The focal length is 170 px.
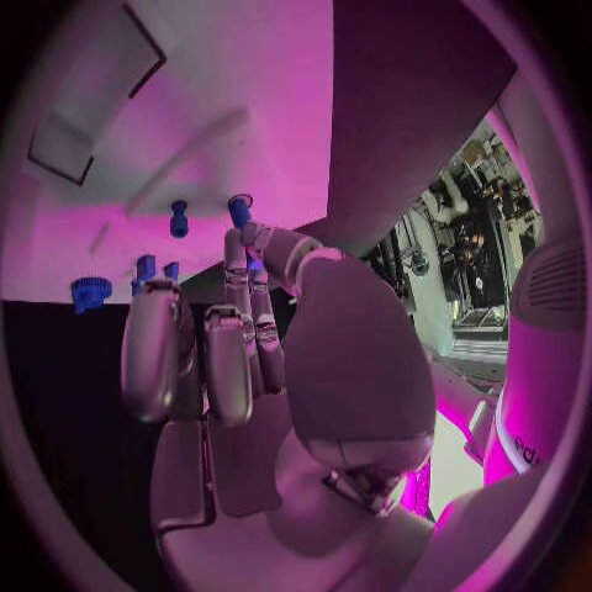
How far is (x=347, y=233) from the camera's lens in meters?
0.32

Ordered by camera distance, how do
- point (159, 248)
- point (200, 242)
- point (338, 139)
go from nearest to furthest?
point (338, 139)
point (159, 248)
point (200, 242)

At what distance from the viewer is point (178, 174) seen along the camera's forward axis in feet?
0.26

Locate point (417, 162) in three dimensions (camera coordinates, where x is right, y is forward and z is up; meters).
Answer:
(0.152, 0.142, 0.129)

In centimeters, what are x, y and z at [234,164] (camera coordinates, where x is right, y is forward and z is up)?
(-3.8, 9.4, 7.0)

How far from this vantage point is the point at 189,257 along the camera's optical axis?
18.3 centimetres

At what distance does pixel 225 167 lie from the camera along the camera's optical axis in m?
0.09

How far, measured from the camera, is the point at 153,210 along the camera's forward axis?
0.09 m

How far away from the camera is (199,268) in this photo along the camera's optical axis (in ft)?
0.76

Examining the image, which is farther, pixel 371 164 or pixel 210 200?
pixel 371 164

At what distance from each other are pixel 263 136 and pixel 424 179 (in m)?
0.24

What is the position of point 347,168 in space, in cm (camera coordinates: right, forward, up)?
(5.5, 14.1, 10.0)

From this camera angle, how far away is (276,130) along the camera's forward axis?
0.09m

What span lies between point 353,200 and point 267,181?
133 mm

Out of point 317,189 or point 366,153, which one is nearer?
point 366,153

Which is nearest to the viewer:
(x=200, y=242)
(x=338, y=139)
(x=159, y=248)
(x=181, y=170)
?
(x=181, y=170)

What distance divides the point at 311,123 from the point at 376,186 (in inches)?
5.46

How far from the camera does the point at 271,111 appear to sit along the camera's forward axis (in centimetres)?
7.2

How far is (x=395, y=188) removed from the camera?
191 millimetres

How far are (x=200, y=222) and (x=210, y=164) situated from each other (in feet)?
0.19

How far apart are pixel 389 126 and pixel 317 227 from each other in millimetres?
161

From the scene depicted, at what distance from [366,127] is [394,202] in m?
0.18

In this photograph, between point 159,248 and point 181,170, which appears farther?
point 159,248
